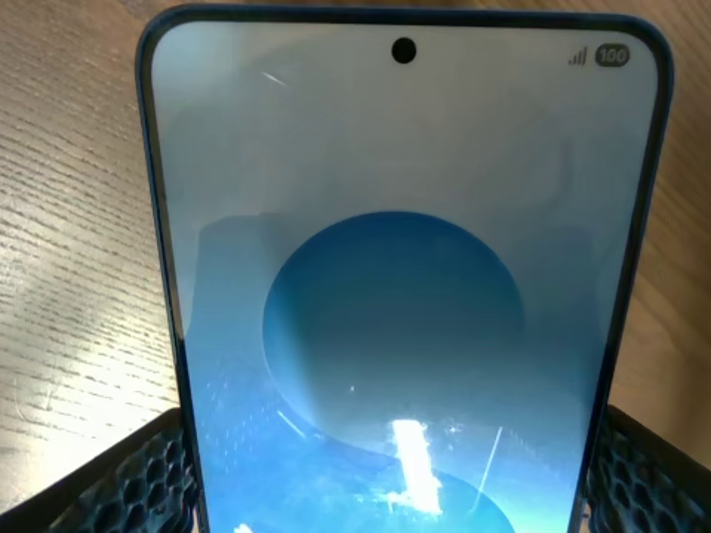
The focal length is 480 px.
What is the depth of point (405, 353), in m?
0.082
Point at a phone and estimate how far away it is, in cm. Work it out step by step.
Position in the image: (402, 154)
Endpoints: (163, 269), (634, 269)
Apparent size = 634 − 163 = 471 px
True size ≈ 7.6 cm
Distance = focal length × true size ÷ apparent size = 480 × 7.6 ÷ 471 = 7.7 cm
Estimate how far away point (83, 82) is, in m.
0.176
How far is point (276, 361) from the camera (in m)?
0.083
